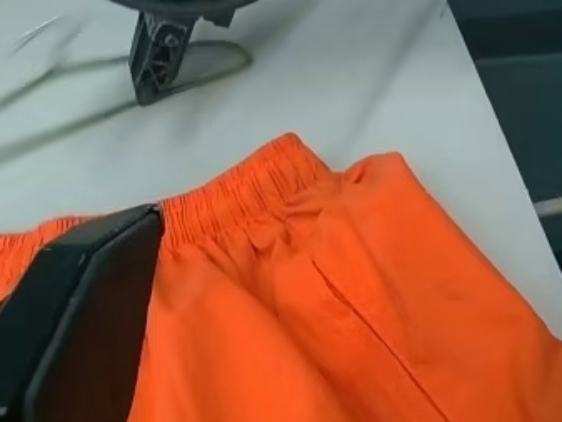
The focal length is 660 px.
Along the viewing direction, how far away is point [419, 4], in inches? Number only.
15.3
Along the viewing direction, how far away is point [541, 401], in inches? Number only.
8.0
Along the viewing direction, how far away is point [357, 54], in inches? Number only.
14.8
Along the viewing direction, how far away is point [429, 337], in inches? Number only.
8.9
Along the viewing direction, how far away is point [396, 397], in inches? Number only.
8.7
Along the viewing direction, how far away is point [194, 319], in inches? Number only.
10.1
